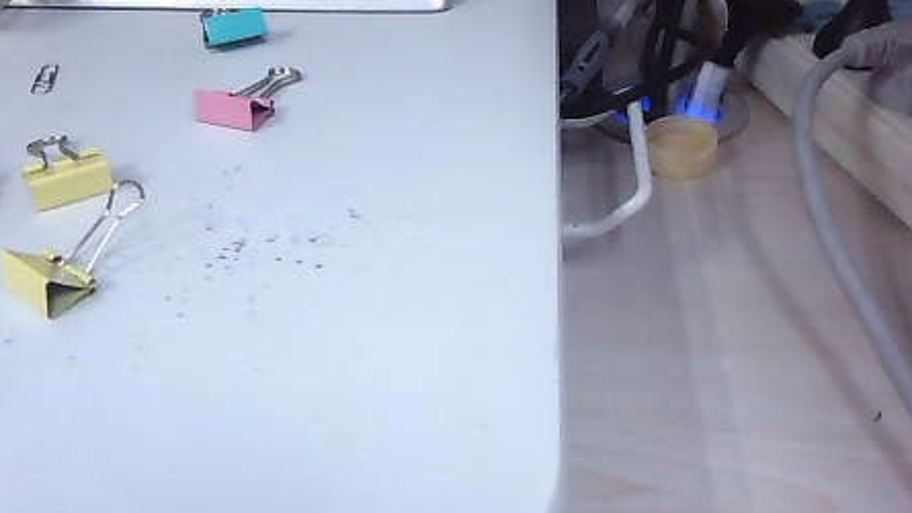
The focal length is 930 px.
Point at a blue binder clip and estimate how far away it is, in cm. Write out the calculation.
Pixel: (228, 27)
Edges: (204, 29), (265, 25)
Apparent size = √((265 - 204)² + (29 - 25)²) = 61 px
True size ≈ 2.6 cm
Distance from the camera = focal length · true size / apparent size = 930 · 2.6 / 61 = 39.6 cm
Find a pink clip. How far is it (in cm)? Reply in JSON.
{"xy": [240, 109], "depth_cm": 34.2}
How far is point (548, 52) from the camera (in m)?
0.383
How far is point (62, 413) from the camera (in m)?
0.232
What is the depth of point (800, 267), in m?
0.358
